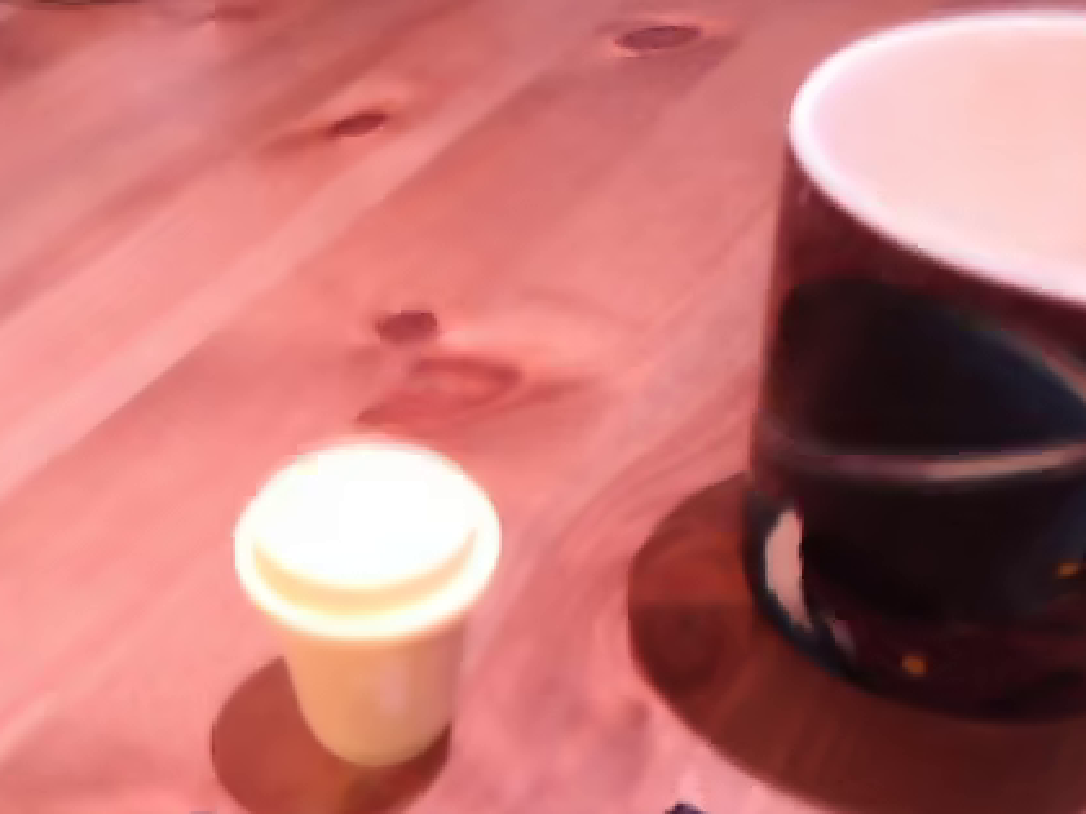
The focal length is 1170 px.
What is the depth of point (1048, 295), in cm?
12.7
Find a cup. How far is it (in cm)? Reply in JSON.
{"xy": [371, 541], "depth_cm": 15.3}
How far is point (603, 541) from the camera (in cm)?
21.3
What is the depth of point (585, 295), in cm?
27.2
